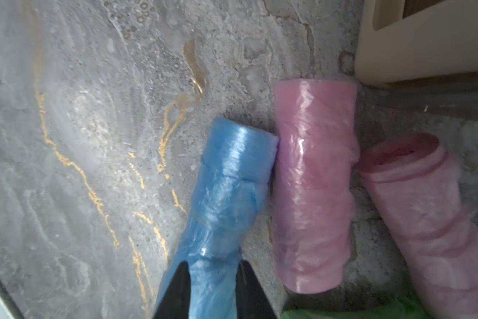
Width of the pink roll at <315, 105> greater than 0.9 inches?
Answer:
Yes.
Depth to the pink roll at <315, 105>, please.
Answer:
4.8 inches.
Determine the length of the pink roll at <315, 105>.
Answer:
4.1 inches.
